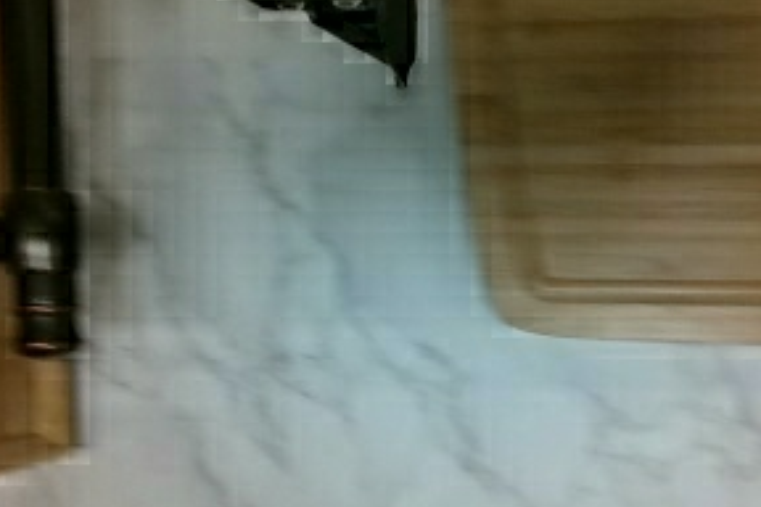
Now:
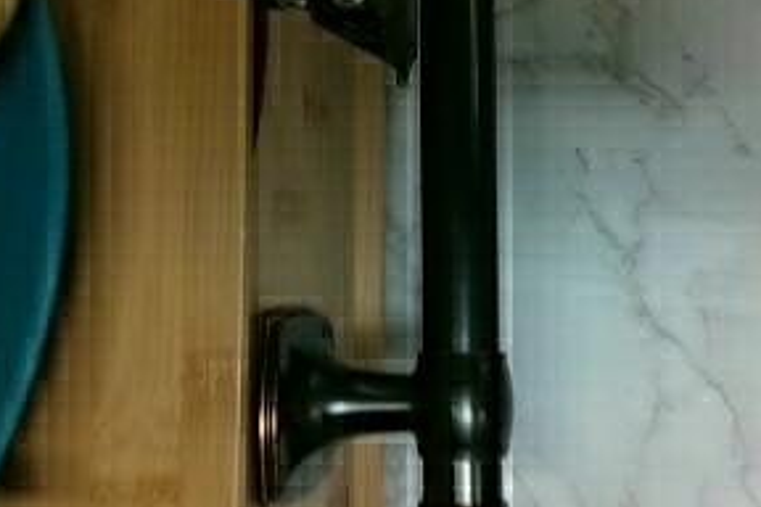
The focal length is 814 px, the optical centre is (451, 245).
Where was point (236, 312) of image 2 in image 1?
out of view
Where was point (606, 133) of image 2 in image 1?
[237, 46]
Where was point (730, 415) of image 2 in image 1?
[339, 264]
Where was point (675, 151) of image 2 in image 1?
[291, 57]
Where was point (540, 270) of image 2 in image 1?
[190, 162]
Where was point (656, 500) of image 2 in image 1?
[285, 337]
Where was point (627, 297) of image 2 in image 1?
[258, 177]
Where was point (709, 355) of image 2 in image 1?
[322, 217]
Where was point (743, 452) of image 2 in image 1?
[350, 292]
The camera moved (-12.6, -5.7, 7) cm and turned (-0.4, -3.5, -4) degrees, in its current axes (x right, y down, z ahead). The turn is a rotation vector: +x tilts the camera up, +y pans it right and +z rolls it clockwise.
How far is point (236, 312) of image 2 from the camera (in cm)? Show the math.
Match in image 1: out of view, so can't triangulate
Estimated depth ~ 18.5 cm
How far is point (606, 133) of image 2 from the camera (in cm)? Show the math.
Match in image 1: (237, 46)
Lens distortion: small
Without the rotation = (237, 46) rotated by (0.4, 3.5, 4) degrees = (303, 30)
Shift in x = 303 - 606 = -303 px
Pixels from centre = 303 - 451 = -148 px
Depth = (focal length * move right - pixels from centre * move ahead) / shift = (814 * (-12.6) - (-148) * 7) / (-303) = (-10256.4 - (-1036)) / (-303) = -9220.4 / (-303) = 30.4 cm
